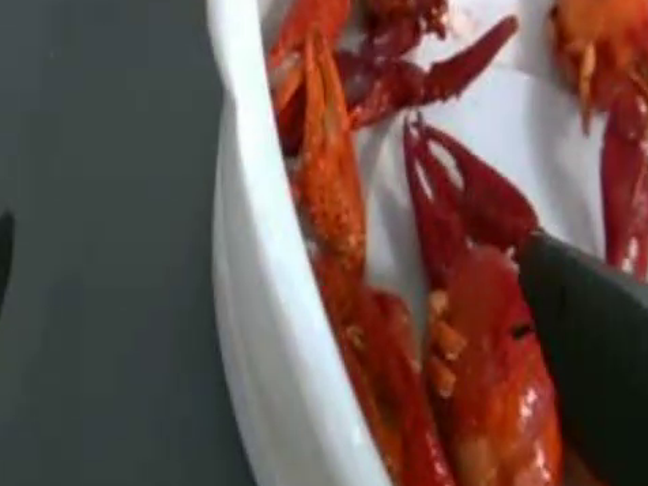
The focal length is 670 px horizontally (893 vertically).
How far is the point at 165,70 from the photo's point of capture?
0.656 feet

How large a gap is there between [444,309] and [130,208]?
8.9 centimetres

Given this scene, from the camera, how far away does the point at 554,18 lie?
0.740 ft

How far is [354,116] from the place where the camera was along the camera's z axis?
0.185m

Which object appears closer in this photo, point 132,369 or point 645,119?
point 132,369

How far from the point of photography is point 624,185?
0.197 metres

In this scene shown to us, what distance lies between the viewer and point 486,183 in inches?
7.44

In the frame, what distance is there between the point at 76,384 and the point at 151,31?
3.41 inches

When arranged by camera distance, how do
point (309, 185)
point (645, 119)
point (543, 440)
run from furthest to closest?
point (645, 119), point (309, 185), point (543, 440)

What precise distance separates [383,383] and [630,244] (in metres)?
0.093

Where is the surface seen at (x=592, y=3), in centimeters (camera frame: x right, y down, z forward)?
(7.9, -5.4, 21.7)

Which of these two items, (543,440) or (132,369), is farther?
(132,369)

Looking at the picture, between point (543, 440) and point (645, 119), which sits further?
point (645, 119)

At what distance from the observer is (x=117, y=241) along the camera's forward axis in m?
0.180

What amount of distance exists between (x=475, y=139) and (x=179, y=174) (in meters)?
0.092

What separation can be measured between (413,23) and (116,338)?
10.4cm

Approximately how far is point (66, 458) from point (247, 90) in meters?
0.105

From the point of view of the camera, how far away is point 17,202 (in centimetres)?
17.2

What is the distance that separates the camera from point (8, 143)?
6.92 inches

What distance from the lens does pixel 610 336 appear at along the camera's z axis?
11.2 centimetres

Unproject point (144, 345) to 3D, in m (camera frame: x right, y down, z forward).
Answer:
(-0.049, 0.021, 0.174)

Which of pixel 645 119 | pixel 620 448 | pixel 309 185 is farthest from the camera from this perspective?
pixel 645 119

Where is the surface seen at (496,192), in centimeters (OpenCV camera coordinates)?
(4.5, -1.0, 18.8)
